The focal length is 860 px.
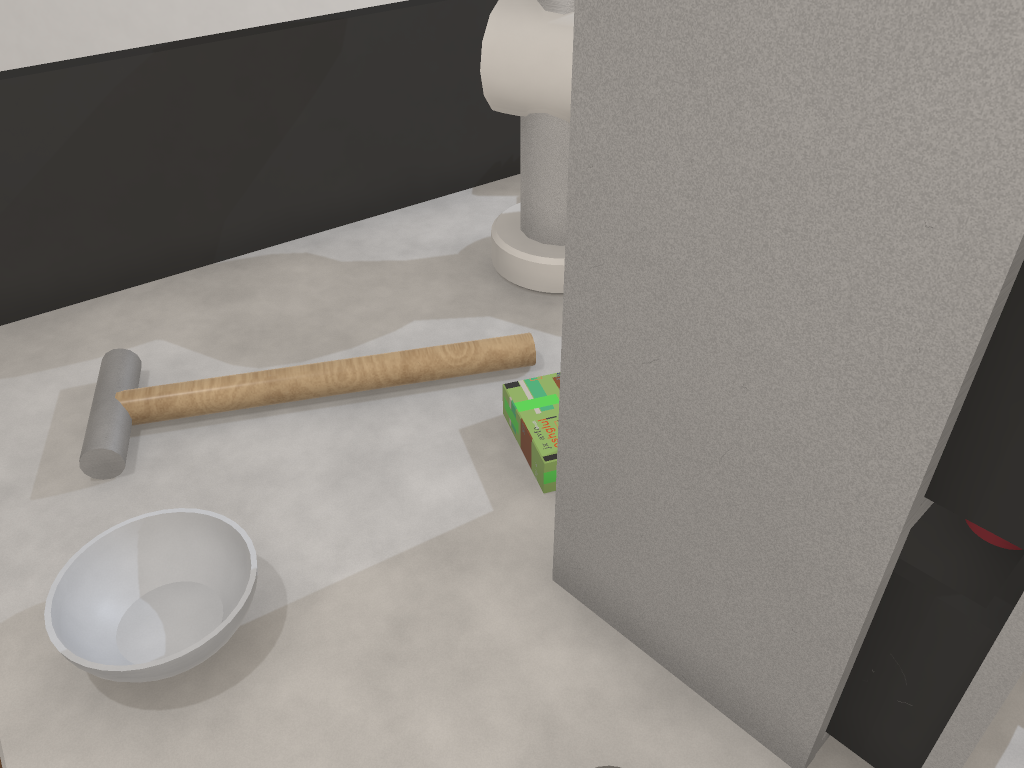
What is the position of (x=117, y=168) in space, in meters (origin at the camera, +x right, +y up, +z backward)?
(-0.313, 0.171, -0.679)

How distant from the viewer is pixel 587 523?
435 mm

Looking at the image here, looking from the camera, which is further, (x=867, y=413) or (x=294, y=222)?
(x=294, y=222)

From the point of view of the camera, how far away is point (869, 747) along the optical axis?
385 millimetres

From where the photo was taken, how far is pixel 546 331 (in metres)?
0.681

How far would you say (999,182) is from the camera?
0.222 m

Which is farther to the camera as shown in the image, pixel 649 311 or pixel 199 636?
pixel 199 636

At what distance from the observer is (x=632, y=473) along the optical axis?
1.277ft

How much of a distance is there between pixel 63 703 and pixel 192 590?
0.266 ft

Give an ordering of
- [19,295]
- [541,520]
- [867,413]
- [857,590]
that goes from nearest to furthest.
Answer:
[867,413]
[857,590]
[541,520]
[19,295]

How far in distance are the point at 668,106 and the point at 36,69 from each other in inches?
21.14

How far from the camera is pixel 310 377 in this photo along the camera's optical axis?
1.965 ft

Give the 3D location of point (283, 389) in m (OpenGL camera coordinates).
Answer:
(-0.159, -0.004, -0.596)

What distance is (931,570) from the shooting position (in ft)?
1.553

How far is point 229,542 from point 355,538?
7.3 centimetres

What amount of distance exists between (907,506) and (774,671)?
4.97 inches

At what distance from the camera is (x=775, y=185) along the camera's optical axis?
0.885 ft

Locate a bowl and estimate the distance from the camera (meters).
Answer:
[153, 595], 0.475 meters
